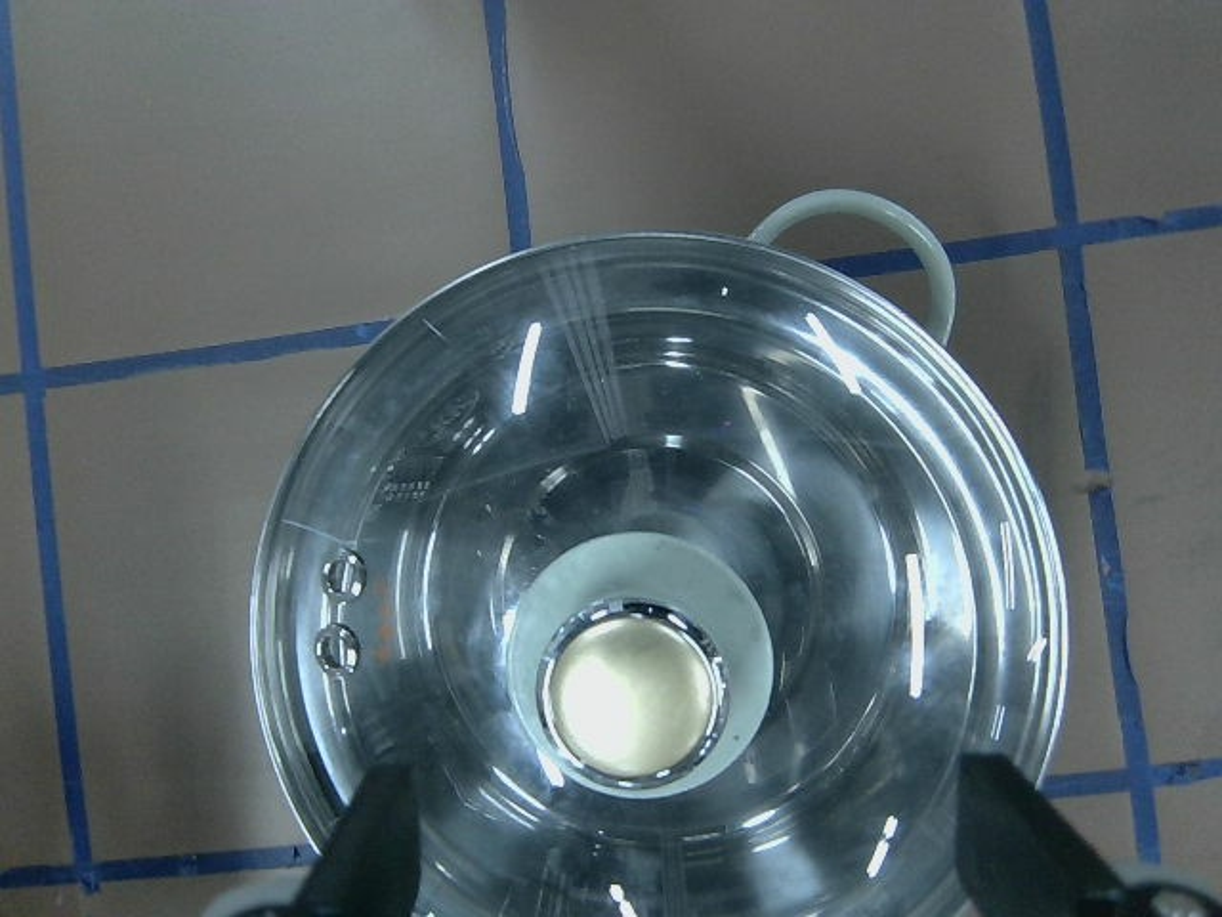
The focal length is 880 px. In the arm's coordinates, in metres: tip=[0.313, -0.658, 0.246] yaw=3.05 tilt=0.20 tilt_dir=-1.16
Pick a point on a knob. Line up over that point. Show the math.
Knob: pixel (634, 700)
Going straight down, the gripper lands at: (687, 732)
Offset right in the image ≈ -0.011 m
Offset up in the image ≈ 0.007 m
Image right, in the arm's axes = (cos(yaw), sin(yaw)) = (cos(3.05), sin(3.05)) = (-0.996, 0.091)
Image up, in the arm's axes = (-sin(yaw), cos(yaw)) = (-0.091, -0.996)
Move = offset right × image right + offset up × image up = -0.011 × (-0.996, 0.091) + 0.007 × (-0.091, -0.996) = (0.010, -0.008) m
Target = tip + move = (0.313, -0.658) + (0.010, -0.008) = (0.323, -0.666) m
Length of the move = √(0.010² + (-0.008)²) = 0.013 m
Lined up before the move (within 0.02 m)? 0.013 < 0.02, so yes
